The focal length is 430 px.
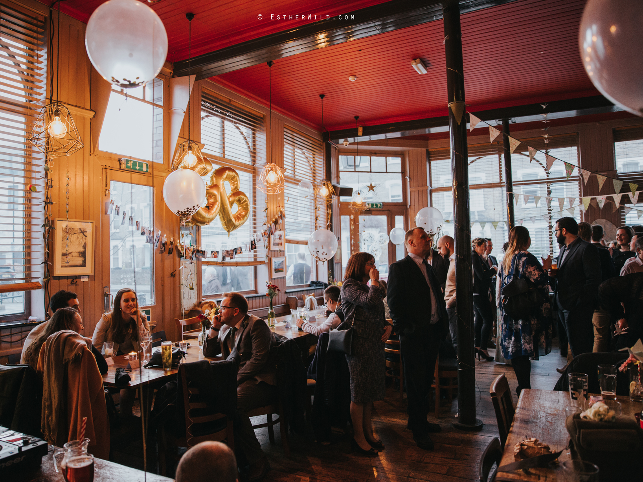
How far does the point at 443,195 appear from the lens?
10.6m

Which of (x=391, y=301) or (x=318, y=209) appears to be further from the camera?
(x=318, y=209)

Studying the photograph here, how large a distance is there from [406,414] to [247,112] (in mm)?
5366

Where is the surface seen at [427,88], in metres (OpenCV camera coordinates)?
(1.78, -2.56, 7.37)

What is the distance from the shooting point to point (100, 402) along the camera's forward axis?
2.57 m

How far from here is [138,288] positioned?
5218mm

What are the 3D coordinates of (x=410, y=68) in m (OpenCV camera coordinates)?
(1.33, -2.60, 6.56)

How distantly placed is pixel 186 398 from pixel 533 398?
2037mm

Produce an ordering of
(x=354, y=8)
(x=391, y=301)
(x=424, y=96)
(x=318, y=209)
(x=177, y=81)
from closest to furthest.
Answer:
(x=391, y=301), (x=354, y=8), (x=177, y=81), (x=424, y=96), (x=318, y=209)

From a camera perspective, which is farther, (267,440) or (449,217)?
(449,217)

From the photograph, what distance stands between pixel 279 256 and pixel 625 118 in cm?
776

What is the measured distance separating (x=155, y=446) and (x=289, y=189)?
5810 mm

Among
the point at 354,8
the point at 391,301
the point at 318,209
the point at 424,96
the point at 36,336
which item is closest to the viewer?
the point at 36,336

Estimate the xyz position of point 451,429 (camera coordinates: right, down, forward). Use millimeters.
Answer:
(1179, 1719, 4002)

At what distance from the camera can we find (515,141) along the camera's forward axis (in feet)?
18.4

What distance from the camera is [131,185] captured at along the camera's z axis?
16.3 ft

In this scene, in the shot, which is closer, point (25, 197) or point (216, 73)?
point (25, 197)

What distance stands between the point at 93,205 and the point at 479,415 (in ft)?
14.9

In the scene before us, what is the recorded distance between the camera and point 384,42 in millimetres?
5706

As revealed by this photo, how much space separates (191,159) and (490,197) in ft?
25.0

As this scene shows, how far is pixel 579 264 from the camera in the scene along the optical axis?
4061 mm

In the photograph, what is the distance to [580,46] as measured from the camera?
143 cm

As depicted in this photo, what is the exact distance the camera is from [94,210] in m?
4.58
